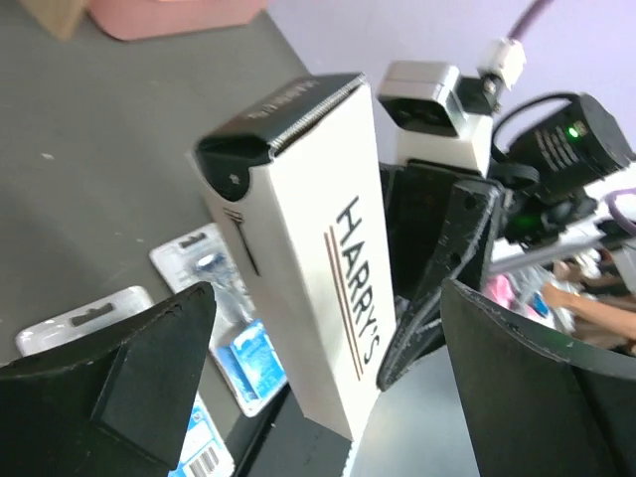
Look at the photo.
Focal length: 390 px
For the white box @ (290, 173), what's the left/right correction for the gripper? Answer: 10 millimeters to the left
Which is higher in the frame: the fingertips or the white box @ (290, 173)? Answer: the white box @ (290, 173)
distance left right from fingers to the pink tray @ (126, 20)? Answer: 219 millimeters to the left
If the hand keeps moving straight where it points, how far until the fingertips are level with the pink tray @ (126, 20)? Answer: 369 millimeters
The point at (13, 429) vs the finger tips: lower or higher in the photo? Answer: lower
